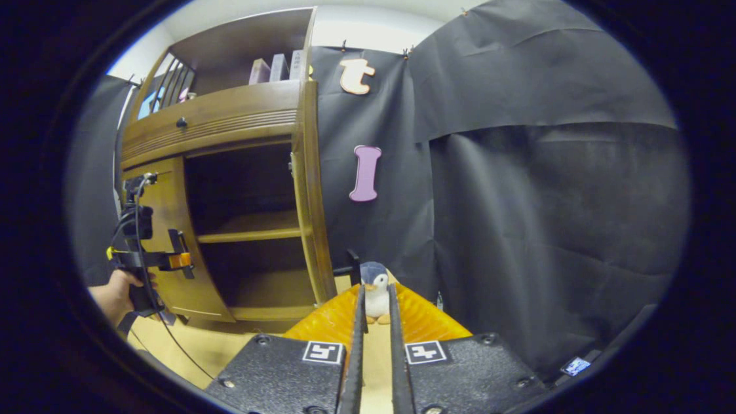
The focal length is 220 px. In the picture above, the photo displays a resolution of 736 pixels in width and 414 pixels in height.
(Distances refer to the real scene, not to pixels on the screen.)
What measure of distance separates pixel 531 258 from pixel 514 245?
2.88 inches

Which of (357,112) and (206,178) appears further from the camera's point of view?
(357,112)

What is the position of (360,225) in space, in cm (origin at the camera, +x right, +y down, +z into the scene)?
(-4.2, 11.4, 112.1)

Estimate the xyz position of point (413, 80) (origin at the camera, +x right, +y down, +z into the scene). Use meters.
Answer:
(0.260, -0.848, 1.018)

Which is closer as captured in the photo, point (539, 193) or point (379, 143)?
point (539, 193)

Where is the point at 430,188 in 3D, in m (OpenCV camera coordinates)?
(0.334, -0.113, 1.089)

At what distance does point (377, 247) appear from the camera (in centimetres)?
116.4

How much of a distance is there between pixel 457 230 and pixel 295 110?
0.773m

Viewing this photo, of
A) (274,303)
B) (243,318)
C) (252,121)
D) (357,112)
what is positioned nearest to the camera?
(252,121)

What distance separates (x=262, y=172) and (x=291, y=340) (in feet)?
2.320

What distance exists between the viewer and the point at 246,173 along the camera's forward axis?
64.2 centimetres

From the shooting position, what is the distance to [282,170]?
2.224 ft

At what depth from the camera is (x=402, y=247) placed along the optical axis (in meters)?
1.187

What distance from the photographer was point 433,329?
3.28 inches

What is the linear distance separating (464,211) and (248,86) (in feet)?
2.692

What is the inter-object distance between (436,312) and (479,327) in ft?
2.734

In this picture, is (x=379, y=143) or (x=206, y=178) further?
(x=379, y=143)

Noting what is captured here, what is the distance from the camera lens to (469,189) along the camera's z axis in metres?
0.675

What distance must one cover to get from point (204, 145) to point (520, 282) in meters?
0.929

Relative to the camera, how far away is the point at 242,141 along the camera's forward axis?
363 mm

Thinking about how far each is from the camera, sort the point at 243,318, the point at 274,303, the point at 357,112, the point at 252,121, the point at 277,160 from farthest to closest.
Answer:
the point at 357,112, the point at 277,160, the point at 274,303, the point at 243,318, the point at 252,121

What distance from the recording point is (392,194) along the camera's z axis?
3.691ft

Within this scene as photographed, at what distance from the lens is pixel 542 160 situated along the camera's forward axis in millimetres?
416
